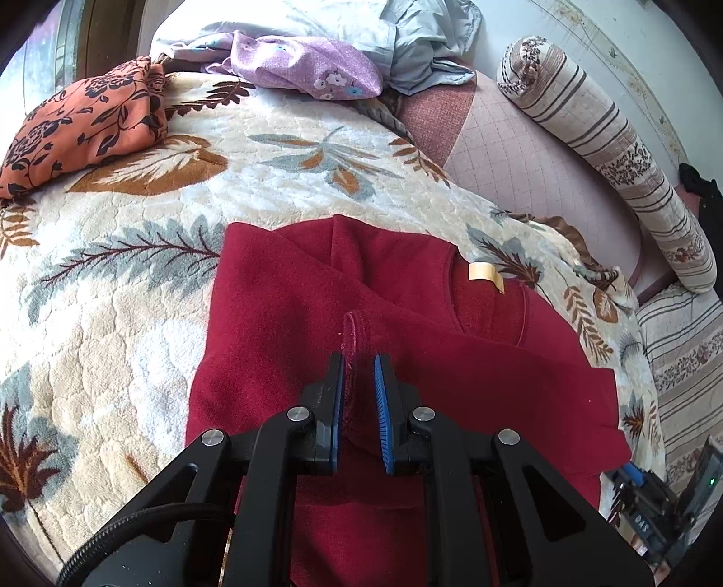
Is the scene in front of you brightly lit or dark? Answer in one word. Bright
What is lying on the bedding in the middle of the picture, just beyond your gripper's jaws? A dark red garment
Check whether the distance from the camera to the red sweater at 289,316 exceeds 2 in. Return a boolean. True
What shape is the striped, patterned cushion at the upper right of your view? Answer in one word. Cylindrical
